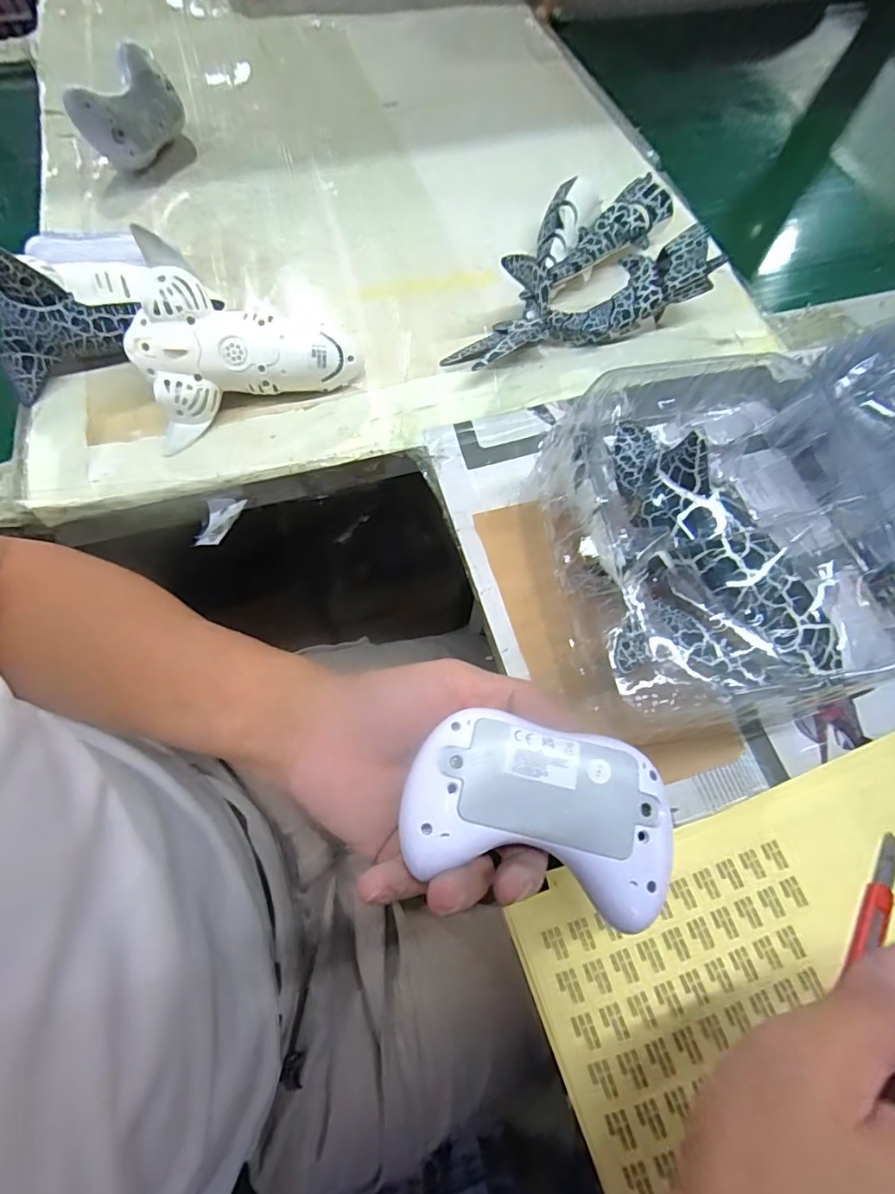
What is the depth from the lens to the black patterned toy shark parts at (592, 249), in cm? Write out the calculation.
Edge pixels: (444, 358), (672, 215)
Real size across the view ≈ 22.4 cm
Size in the image = √((672 − 444)² + (358 − 215)²) = 269 px
Focal length ≈ 540 px
Depth = focal length × real size ÷ size in the image = 540 × 22.4 ÷ 269 = 45.0 cm
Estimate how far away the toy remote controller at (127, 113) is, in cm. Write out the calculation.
Edge pixels: (71, 87), (141, 172)
Real size across the view ≈ 10.9 cm
Size in the image = √((141 − 71)² + (172 − 87)²) = 110 px
Depth = focal length × real size ÷ size in the image = 540 × 10.9 ÷ 110 = 53.5 cm
